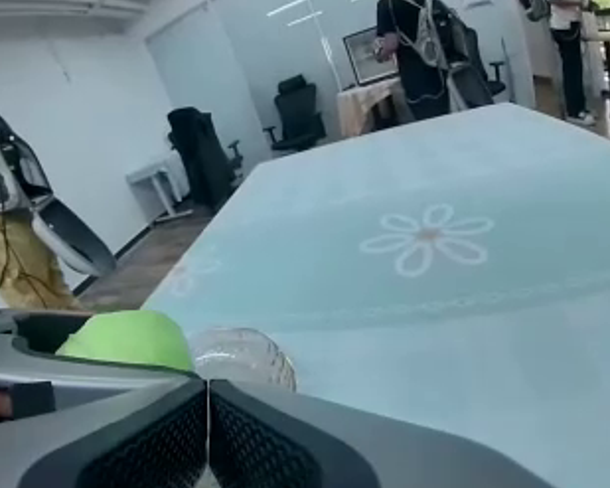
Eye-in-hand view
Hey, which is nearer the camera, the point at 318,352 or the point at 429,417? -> point at 429,417
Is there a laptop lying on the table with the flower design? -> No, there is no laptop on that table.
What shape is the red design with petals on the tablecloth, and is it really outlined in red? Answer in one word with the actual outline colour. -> White
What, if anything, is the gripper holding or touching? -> The gripper's jaws look closed with nothing held between their tips, though a clear, rounded object is just beyond them and it's hard to tell whether they touch it.
